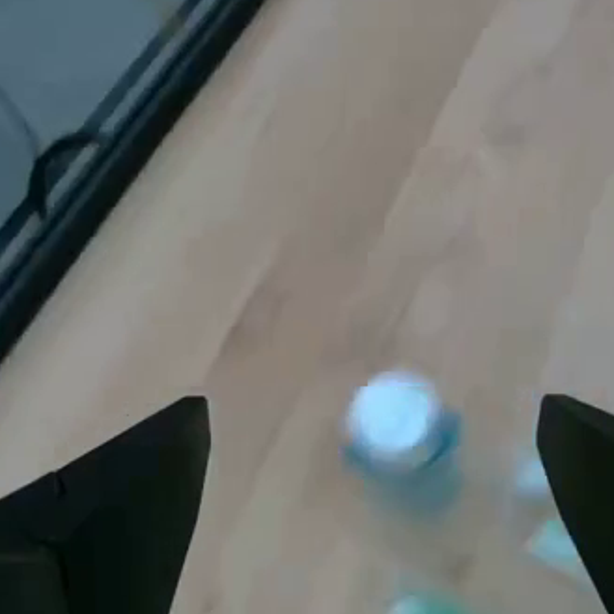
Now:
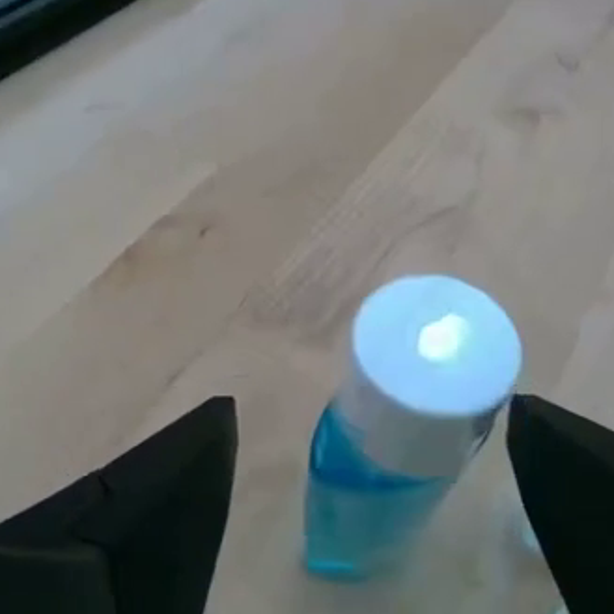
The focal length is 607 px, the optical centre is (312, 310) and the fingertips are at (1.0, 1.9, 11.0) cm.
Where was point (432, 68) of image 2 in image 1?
[427, 103]
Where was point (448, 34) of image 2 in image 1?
[437, 63]
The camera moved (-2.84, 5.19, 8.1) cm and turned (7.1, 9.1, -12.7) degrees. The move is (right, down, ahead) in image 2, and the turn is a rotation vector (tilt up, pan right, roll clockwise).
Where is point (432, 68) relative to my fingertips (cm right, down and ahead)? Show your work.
Match in image 1: (427, 103)
Lens distortion: small
Corrected for the turn = (427, 103) rotated by (-7.1, -9.1, 12.7) degrees = (360, 205)
Shift in y = 205 - 68 = 137 px
Pixels from centre = 205 - 310 = -105 px
Depth = (focal length * move down - pixels from centre * move ahead) / shift = (607 * 5.19 - (-105) * 8.1) / 137 = (3150.33 - (-850.5)) / 137 = 4000.83 / 137 = 29.2 cm
Right of the camera = (x - centre x) * depth / focal length = (432 - 312) * 29.2 / 607 = 5.8 cm
Down from the camera = (y - centre y) * depth / focal length = (68 - 310) * 29.2 / 607 = -11.6 cm
From the fingertips = (right, down, depth) - fingertips = (5.8, -11.6, 29.2) - (1.0, 1.9, 11.0) = (4.8, -13.5, 18.2) cm
If I closed now, would that point be between the fingertips? no
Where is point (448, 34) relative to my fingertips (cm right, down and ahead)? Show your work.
Match in image 1: (437, 63)
Lens distortion: small
Corrected for the turn = (437, 63) rotated by (-7.1, -9.1, 12.7) degrees = (376, 172)
Shift in y = 172 - 34 = 138 px
Pixels from centre = 172 - 310 = -138 px
Depth = (focal length * move down - pixels from centre * move ahead) / shift = (607 * 5.19 - (-138) * 8.1) / 138 = (3150.33 - (-1117.8)) / 138 = 4268.13 / 138 = 30.9 cm
Right of the camera: about 7.0 cm
Down from the camera: about -14.2 cm
From the fingertips = (right, down, depth) - fingertips = (7.0, -14.2, 30.9) - (1.0, 1.9, 11.0) = (6.0, -16.1, 19.9) cm
If I closed now, would that point be between the fingertips? no
